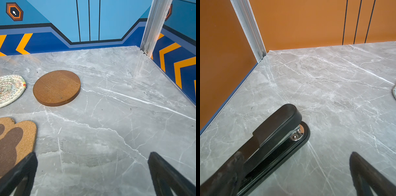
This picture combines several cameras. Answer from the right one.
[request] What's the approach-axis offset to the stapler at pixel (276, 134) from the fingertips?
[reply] 3.9 cm
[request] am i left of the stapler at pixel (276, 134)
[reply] no
